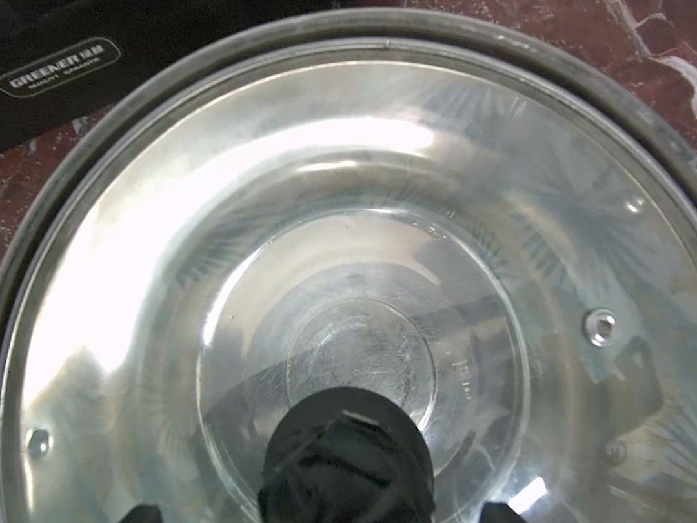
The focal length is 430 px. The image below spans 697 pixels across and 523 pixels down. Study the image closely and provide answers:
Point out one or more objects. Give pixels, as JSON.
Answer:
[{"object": "black knob", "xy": [344, 514]}, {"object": "clear glass lid", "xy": [372, 192]}]

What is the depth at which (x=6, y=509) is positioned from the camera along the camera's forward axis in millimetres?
139

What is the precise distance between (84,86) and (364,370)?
0.708ft

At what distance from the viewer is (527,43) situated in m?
0.135

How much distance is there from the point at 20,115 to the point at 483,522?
284mm

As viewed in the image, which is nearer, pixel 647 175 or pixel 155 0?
pixel 647 175

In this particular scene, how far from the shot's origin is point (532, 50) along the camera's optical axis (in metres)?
0.135

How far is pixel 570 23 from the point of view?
26.0cm

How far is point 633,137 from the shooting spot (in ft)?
0.456

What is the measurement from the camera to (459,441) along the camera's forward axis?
0.244 meters

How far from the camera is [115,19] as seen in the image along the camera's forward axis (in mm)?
189

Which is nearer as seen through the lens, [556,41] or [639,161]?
[639,161]

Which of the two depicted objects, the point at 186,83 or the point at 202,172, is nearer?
the point at 186,83

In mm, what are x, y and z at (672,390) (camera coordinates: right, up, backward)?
(113, -43, -159)

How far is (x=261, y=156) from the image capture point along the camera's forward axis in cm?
17.2

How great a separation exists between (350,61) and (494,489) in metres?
0.211

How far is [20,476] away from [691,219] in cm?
23.7

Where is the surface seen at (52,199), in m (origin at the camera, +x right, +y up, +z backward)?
(-0.099, 0.019, -0.139)
